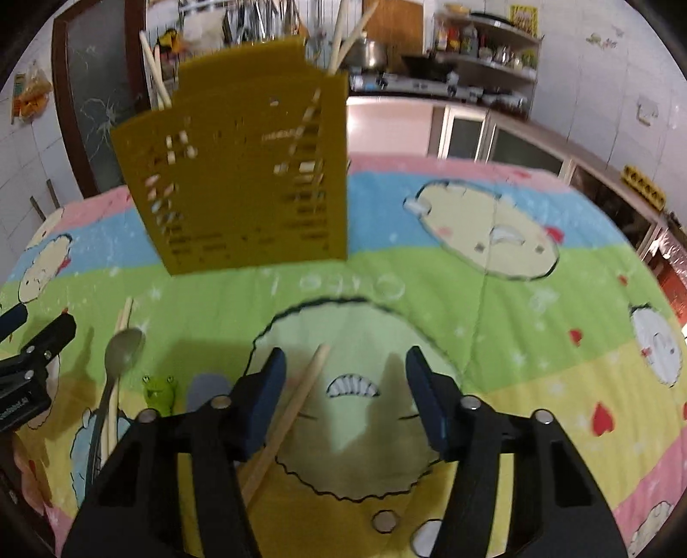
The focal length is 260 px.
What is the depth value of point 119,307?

15.8 centimetres

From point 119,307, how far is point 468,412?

24.3 centimetres

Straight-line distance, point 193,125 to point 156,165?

3.8 centimetres

